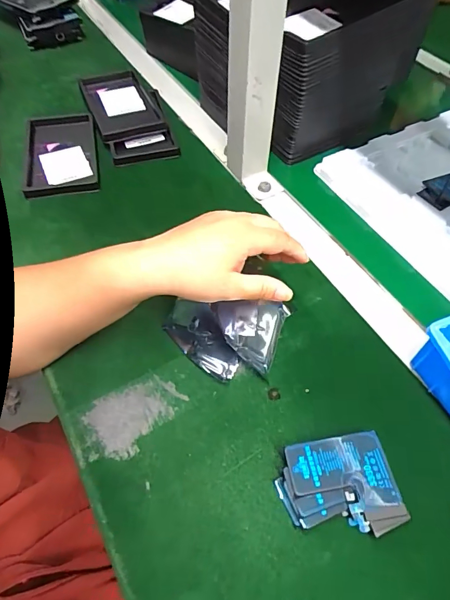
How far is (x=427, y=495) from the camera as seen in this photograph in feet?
0.988

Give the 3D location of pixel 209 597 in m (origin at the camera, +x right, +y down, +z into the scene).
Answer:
(-0.011, 0.205, 0.270)

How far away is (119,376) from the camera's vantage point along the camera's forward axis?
1.182ft

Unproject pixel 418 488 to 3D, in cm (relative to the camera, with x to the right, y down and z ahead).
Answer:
(15.0, 14.7, 30.4)

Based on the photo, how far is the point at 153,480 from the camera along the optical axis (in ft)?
1.017

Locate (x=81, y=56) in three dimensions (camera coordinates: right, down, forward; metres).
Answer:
(-0.260, -0.440, 0.708)

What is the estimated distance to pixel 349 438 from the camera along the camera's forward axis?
30.7cm

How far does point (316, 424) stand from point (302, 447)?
0.041 meters

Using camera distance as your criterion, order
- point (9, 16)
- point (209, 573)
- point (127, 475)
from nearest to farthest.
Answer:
point (209, 573)
point (127, 475)
point (9, 16)

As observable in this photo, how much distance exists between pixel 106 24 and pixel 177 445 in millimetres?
833

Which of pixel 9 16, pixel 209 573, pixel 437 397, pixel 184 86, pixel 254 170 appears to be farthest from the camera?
pixel 9 16

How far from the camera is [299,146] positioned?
520 mm

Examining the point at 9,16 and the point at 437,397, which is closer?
the point at 437,397

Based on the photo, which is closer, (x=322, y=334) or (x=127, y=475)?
(x=127, y=475)

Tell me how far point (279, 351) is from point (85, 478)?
0.197 meters

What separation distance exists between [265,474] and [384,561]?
10.0cm

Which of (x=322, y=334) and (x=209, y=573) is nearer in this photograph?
(x=209, y=573)

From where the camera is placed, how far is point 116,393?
0.351 meters

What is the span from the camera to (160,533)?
290mm

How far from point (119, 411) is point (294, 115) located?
39.6cm

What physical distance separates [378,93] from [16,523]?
0.651m

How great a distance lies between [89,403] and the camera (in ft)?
1.132

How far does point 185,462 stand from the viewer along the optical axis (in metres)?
0.318
